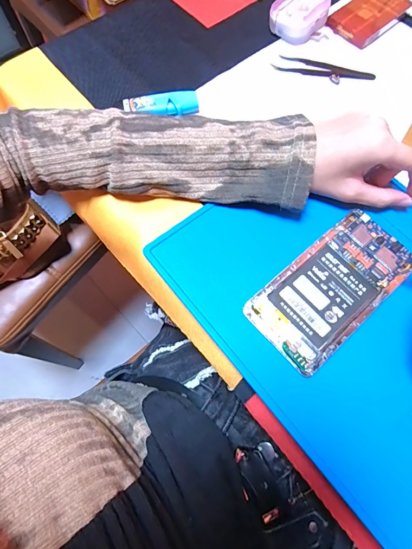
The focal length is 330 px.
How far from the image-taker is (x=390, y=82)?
36.3 centimetres

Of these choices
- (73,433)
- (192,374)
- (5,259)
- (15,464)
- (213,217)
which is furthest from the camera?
(5,259)

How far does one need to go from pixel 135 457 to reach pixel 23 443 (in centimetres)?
9.4

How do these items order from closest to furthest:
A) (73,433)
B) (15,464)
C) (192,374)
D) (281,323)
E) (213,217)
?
(15,464) < (73,433) < (281,323) < (213,217) < (192,374)

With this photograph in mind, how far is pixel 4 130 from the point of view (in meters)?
0.263

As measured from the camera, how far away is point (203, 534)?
0.250 meters

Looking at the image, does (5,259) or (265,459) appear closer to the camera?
(265,459)

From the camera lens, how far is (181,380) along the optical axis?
35.3cm

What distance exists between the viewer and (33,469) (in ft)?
0.619

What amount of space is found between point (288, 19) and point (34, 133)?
30.2 centimetres

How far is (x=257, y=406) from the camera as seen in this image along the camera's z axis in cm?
27.2

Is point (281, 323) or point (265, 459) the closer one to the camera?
point (281, 323)

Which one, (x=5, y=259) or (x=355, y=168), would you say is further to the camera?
(x=5, y=259)

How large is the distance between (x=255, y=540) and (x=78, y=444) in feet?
0.545

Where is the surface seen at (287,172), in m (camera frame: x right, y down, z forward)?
(0.066, -0.083, 0.267)

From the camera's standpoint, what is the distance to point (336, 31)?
0.383 m

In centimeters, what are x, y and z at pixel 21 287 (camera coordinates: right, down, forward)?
(-32.6, 2.3, 59.7)

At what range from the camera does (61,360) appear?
2.445 feet

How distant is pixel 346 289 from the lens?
0.265m

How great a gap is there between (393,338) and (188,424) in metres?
0.182

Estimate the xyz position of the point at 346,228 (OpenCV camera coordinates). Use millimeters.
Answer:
(120, -39, 280)

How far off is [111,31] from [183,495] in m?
0.485

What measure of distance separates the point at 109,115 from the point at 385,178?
242 mm
